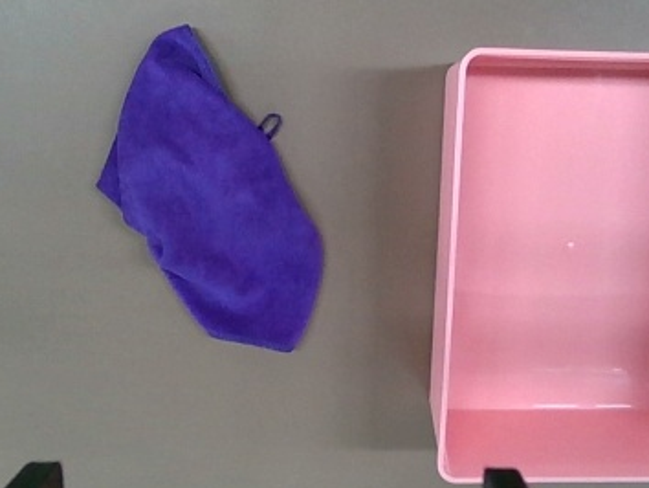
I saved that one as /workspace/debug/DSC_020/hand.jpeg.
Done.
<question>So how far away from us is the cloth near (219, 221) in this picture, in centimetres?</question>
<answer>57.9 centimeters.</answer>
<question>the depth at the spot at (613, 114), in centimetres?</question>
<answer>57.1 centimeters.</answer>
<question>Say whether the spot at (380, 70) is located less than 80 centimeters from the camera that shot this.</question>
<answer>Yes.</answer>
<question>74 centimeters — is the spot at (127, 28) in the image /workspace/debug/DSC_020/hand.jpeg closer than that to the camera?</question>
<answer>Yes.</answer>
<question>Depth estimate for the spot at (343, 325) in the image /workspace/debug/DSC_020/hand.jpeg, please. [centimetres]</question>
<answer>61.5 centimeters.</answer>
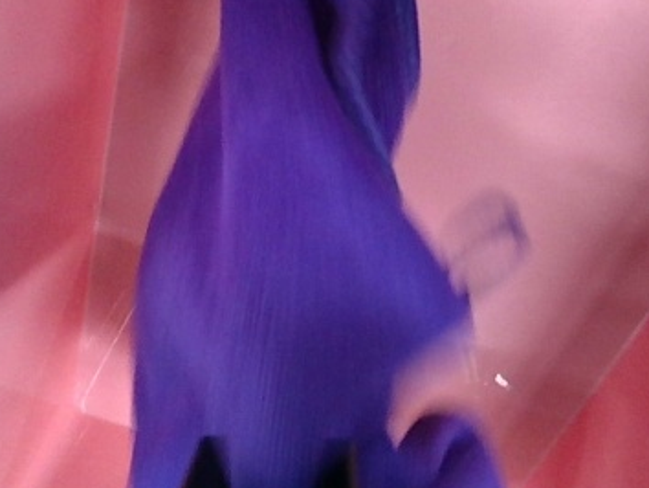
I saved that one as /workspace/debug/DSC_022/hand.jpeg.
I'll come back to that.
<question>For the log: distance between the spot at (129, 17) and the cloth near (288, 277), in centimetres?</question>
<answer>12.7 centimeters.</answer>
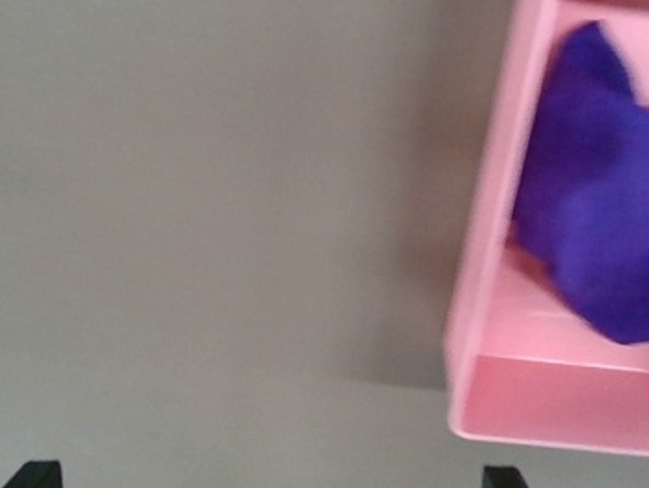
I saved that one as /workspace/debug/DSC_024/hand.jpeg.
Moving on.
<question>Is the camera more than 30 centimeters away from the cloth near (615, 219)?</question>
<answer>Yes.</answer>
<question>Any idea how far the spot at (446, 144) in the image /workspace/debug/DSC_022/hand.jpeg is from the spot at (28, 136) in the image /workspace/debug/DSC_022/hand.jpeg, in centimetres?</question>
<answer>13.4 centimeters.</answer>
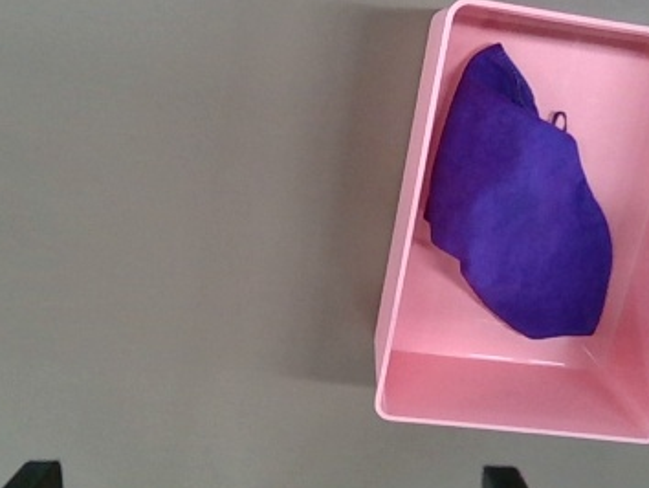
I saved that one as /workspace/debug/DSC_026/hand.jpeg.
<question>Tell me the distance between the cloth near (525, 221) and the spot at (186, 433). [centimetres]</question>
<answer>36.8 centimeters.</answer>
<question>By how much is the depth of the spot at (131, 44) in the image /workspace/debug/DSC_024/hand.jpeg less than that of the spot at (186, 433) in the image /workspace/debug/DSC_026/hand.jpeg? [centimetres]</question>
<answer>17.6 centimeters.</answer>
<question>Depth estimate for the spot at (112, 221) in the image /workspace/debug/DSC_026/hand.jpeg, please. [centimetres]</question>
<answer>59.9 centimeters.</answer>
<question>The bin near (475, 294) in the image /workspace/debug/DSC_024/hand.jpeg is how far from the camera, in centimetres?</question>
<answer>48.7 centimeters.</answer>
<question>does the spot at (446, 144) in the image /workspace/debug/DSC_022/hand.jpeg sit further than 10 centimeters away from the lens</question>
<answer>Yes.</answer>
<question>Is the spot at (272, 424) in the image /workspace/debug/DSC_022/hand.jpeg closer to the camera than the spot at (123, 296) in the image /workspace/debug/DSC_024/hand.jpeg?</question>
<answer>Yes.</answer>
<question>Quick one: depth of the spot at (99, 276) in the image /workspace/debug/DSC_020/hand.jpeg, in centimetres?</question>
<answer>60.2 centimeters.</answer>
